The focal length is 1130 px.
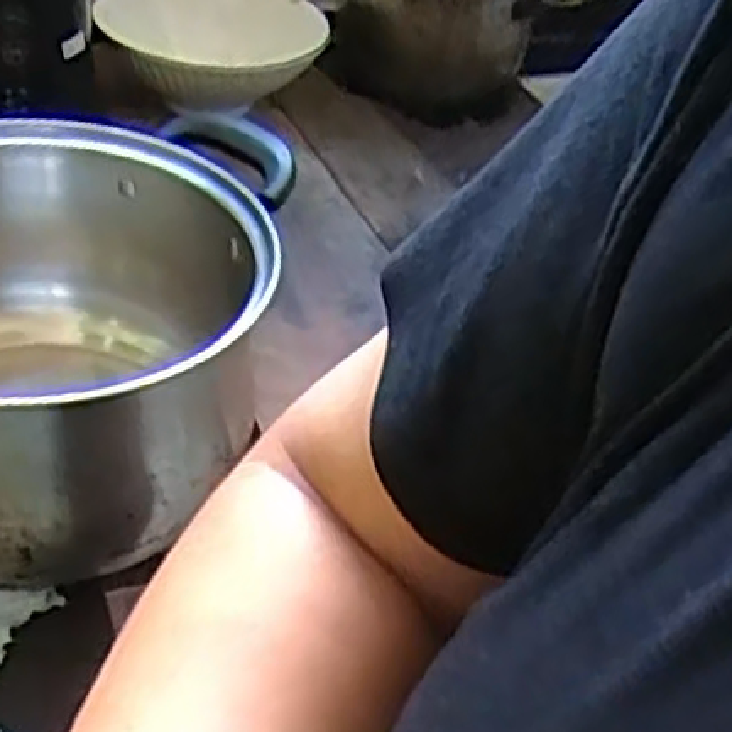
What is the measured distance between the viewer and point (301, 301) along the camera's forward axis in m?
0.748

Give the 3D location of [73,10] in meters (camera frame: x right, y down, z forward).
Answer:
(-0.204, -0.247, 0.776)

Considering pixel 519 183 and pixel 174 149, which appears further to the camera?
pixel 174 149

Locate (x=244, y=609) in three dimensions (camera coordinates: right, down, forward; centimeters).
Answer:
(-3.5, 6.9, 31.8)

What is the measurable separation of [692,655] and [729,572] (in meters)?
0.015

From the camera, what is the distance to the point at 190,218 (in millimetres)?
651

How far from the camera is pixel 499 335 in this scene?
283mm

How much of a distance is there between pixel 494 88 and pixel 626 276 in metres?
0.770

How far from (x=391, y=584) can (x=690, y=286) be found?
0.485 ft

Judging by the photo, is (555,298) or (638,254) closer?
(638,254)

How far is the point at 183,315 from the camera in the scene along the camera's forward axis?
67.1 centimetres

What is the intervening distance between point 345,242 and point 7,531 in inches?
14.55

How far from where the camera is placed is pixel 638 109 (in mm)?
254

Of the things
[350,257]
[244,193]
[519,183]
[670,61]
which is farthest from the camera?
[350,257]

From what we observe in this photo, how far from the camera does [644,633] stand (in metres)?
0.204

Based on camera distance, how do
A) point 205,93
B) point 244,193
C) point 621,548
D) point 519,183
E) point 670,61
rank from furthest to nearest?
point 205,93
point 244,193
point 519,183
point 670,61
point 621,548

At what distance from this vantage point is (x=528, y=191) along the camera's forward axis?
28.4 centimetres

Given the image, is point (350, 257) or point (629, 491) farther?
point (350, 257)

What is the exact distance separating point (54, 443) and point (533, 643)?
0.316 m

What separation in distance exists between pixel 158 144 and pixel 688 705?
1.722ft

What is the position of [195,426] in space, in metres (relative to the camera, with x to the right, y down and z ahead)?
(-0.082, 0.029, 0.533)

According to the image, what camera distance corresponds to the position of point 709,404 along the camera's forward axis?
216mm

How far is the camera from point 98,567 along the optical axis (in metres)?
0.552
